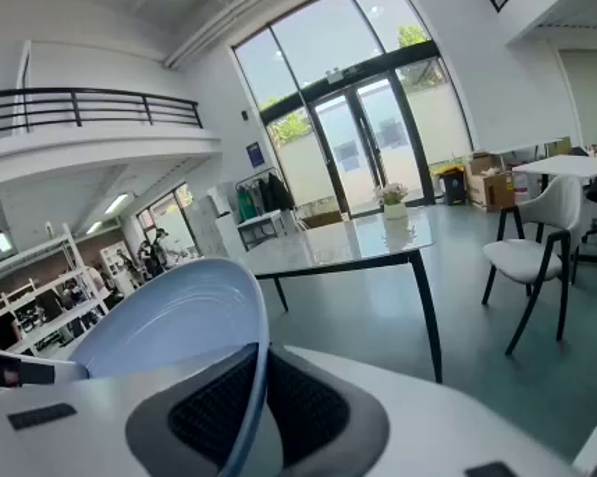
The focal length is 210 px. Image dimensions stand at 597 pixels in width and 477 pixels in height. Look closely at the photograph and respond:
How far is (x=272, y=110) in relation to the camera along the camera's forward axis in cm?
361.3

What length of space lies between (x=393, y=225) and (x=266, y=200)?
2959mm

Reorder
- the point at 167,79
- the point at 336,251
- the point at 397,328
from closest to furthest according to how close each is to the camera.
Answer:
the point at 336,251, the point at 397,328, the point at 167,79

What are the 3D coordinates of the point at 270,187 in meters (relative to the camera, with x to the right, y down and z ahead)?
(-0.474, -0.902, 3.584)

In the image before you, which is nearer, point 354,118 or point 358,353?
point 358,353

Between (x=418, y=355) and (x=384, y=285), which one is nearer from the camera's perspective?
(x=418, y=355)

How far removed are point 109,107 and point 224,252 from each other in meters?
3.320

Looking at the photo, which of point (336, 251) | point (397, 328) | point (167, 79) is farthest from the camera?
point (167, 79)

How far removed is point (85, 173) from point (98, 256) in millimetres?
4115

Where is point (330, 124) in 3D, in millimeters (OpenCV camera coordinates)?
(603, -2006, 3477)

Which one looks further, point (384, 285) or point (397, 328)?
point (384, 285)

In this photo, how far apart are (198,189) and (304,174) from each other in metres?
2.412

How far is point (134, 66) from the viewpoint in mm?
2374

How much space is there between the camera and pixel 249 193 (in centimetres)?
387.3

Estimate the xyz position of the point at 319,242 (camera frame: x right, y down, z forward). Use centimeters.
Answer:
(11.7, 2.4, 117.8)

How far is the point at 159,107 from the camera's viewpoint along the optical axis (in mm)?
2842

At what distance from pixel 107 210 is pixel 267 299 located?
4.195 metres

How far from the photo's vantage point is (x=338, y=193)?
3.820 meters

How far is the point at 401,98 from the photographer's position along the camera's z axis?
2952 millimetres

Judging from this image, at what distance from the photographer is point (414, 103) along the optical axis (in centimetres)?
293.9

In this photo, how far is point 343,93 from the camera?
3.216 metres

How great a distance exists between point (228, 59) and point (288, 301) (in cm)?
442.4

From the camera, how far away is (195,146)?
3.252m
